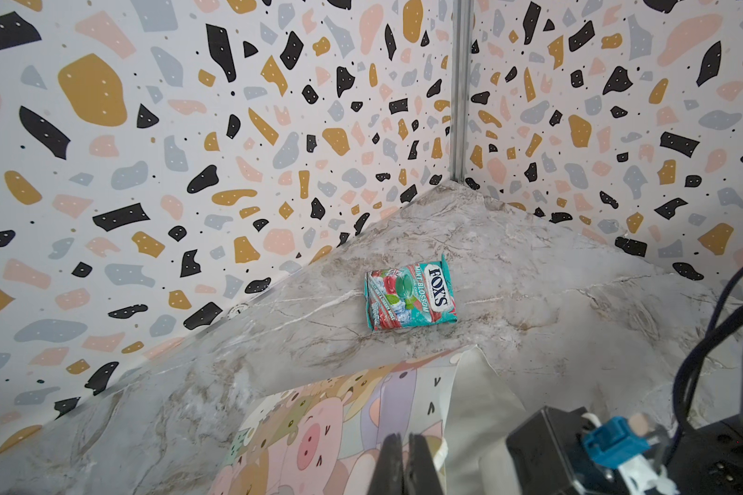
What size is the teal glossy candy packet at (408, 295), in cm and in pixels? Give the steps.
Physical size ≈ 14.0 cm
Edges: (367, 303), (450, 288)
Size in the image = √((450 - 367)² + (303 - 288)²) = 84 px
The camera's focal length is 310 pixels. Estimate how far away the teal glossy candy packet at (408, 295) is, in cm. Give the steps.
Depth = focal length × physical size / size in the image = 310 × 14.0 / 84 = 51.7 cm
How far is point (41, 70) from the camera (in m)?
0.32
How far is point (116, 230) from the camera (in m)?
0.41
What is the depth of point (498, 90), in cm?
68.6
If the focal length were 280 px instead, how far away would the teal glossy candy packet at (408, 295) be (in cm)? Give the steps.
Depth = focal length × physical size / size in the image = 280 × 14.0 / 84 = 46.7 cm
